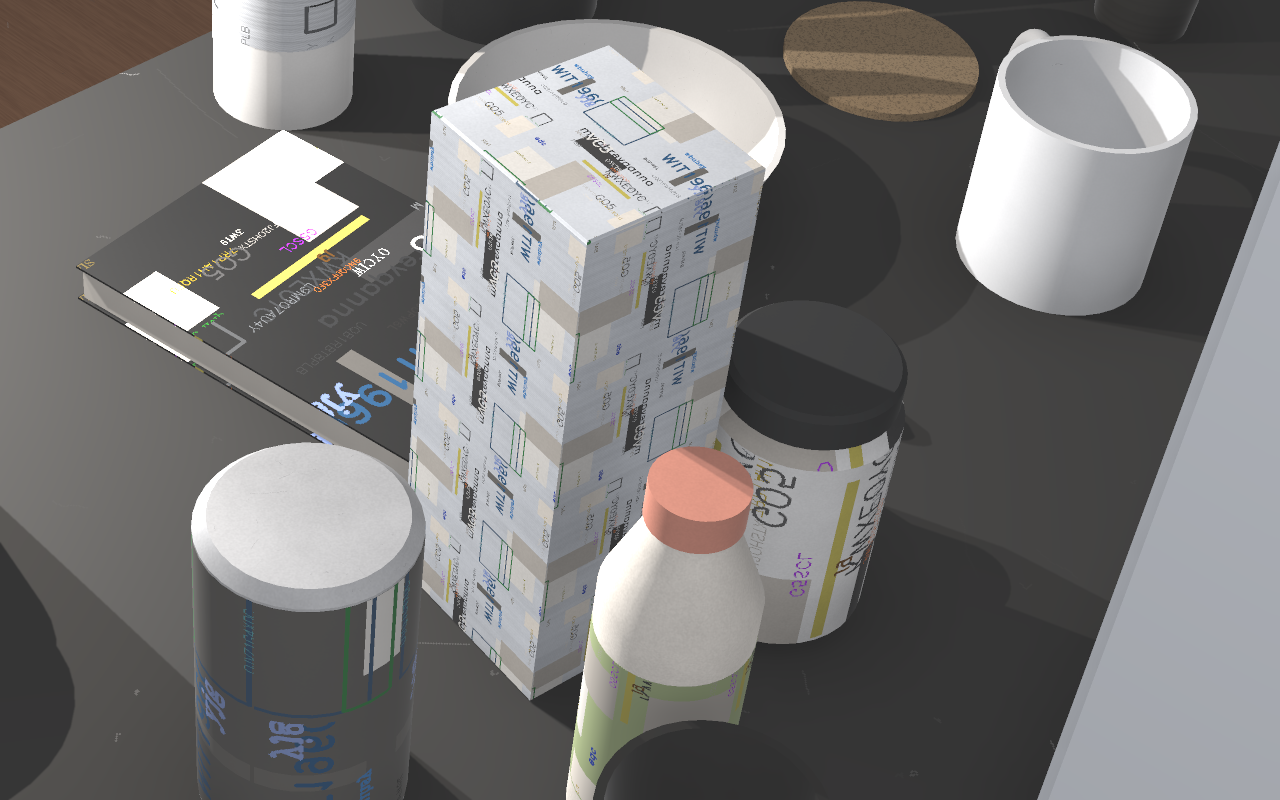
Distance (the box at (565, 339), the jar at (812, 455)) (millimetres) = 111
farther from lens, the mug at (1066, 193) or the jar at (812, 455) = mug
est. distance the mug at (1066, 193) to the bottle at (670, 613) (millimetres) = 335
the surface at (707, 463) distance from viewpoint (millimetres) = 658
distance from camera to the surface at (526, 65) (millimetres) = 993
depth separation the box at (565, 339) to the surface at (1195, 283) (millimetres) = 314
